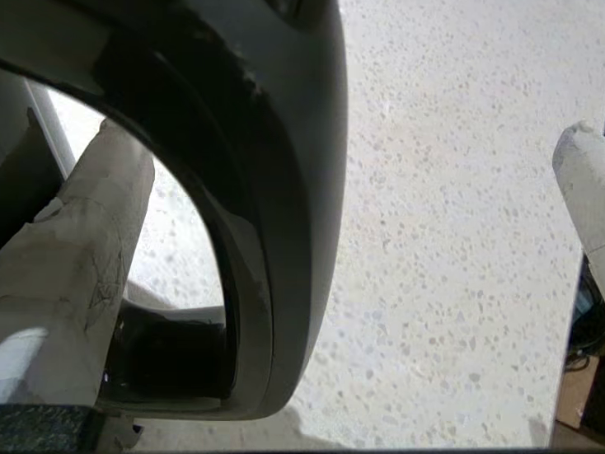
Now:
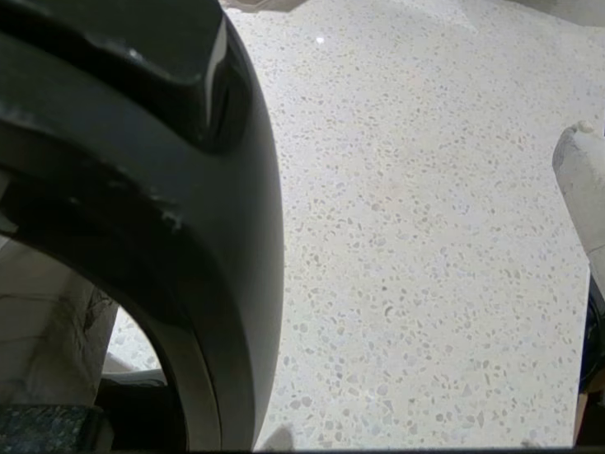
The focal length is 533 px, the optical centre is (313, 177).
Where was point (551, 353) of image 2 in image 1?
[546, 285]
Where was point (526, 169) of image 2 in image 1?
[530, 114]
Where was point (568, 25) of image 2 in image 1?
out of view
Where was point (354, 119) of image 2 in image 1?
[358, 64]
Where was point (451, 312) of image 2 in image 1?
[448, 246]
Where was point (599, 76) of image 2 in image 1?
out of view
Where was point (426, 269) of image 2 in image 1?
[425, 206]
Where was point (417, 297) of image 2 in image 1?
[415, 231]
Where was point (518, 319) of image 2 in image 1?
[514, 254]
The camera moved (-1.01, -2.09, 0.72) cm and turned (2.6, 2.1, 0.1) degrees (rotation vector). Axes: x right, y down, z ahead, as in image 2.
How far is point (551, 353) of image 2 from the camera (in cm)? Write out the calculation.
Same point in image 1: (546, 285)
Lens distortion: small
Corrected for the turn = (546, 285) rotated by (-2.6, -2.1, -0.1) degrees = (526, 308)
Disparity in y = 308 - 353 = -45 px
Pixels from centre = 308 - 177 = 131 px
Depth = (focal length * move down - pixels from centre * move ahead) / disparity = (533 * (-2.09) - 131 * 0.72) / (-45) = (-1113.97 - 94.32) / (-45) = -1208.29 / (-45) = 26.9 cm
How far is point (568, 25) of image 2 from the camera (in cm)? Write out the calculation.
Same point in image 1: out of view, so can't triangulate
Depth ~ 47.6 cm
